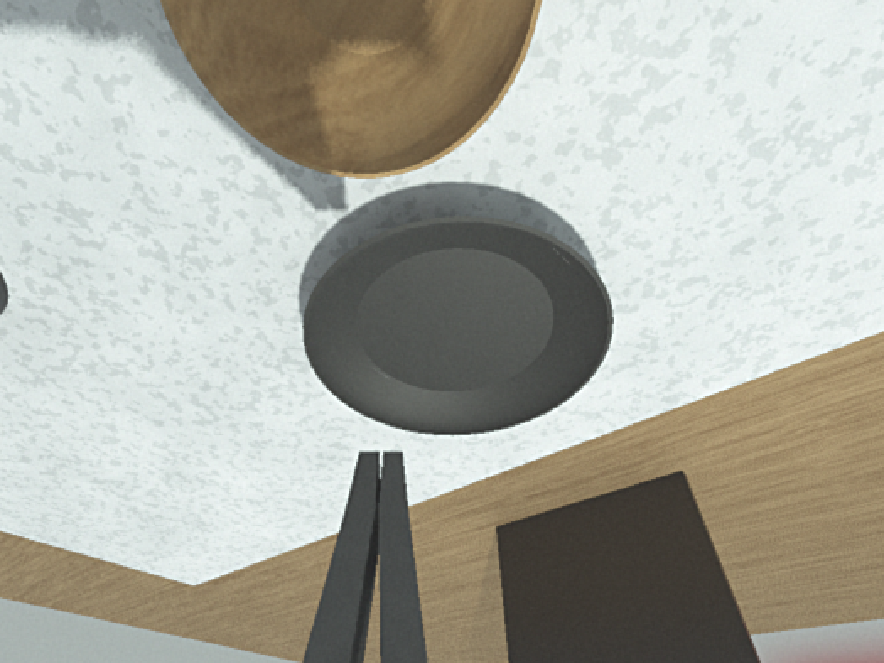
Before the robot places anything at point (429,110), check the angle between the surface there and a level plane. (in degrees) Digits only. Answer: 56
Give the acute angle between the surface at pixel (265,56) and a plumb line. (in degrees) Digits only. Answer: 38
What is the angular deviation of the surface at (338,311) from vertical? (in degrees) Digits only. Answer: 60
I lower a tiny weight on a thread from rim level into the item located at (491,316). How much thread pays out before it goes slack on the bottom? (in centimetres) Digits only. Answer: 1.6
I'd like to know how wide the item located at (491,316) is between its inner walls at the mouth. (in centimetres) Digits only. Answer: 15.1
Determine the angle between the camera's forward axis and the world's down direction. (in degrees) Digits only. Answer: 44
